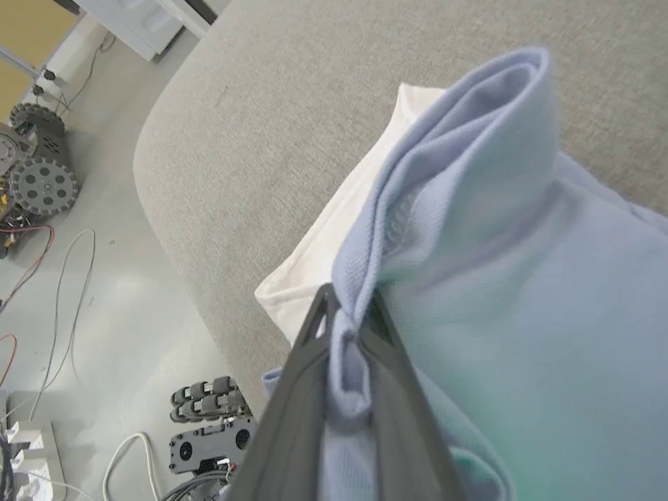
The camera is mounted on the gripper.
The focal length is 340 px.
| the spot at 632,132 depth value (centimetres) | 13.2 |
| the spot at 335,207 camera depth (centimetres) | 19.8 |
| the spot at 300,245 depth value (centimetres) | 20.4 |
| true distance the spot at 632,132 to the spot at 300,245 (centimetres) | 16.6 |
